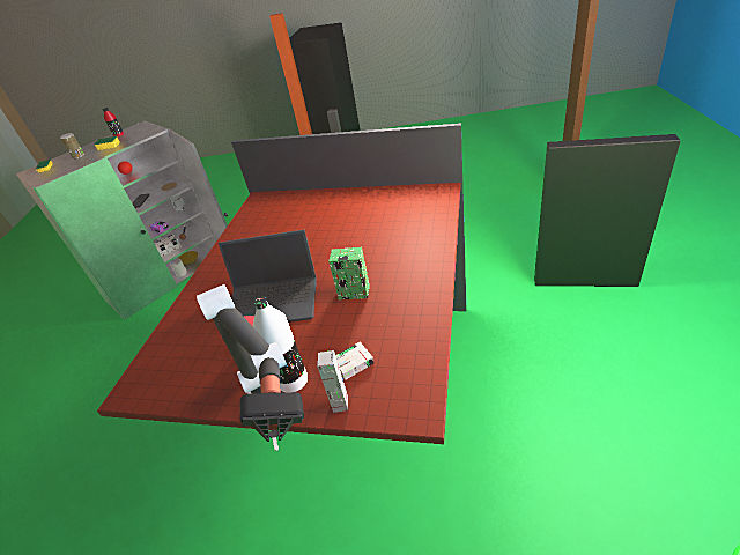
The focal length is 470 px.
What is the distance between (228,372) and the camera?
4.549 feet

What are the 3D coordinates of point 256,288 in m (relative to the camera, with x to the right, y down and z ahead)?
(-0.404, 0.039, 1.655)

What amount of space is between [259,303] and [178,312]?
65.8 cm

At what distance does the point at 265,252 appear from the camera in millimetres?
1604

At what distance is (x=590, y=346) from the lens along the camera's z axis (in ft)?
7.297

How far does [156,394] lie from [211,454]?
2.807ft

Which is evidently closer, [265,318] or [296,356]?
[265,318]

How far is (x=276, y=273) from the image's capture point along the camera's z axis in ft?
5.388

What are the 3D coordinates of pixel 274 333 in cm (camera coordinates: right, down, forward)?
(-23.5, 13.8, 115.0)

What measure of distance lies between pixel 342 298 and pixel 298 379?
0.362 metres

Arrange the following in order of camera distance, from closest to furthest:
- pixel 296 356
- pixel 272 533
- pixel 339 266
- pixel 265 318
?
pixel 265 318 → pixel 296 356 → pixel 339 266 → pixel 272 533

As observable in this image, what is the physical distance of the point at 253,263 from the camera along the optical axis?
162.3cm

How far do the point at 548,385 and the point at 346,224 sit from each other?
1.155m

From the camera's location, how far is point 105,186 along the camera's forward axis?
2557 millimetres

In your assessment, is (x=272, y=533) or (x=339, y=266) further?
(x=272, y=533)

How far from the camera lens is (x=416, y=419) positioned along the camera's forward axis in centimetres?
117.2

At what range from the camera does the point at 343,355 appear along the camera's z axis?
4.367 feet
